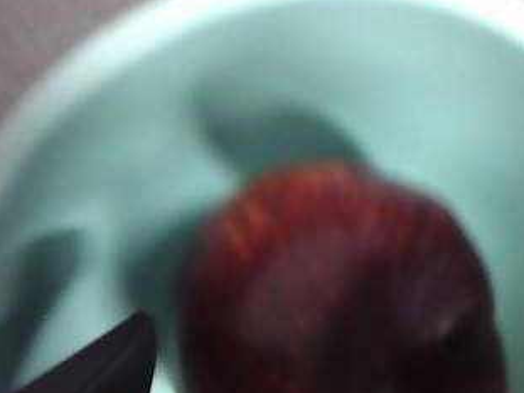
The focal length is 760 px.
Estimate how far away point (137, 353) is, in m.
0.112
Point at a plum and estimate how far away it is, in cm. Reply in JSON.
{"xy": [342, 366], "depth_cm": 10.4}
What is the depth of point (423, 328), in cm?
10.7
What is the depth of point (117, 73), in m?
0.121
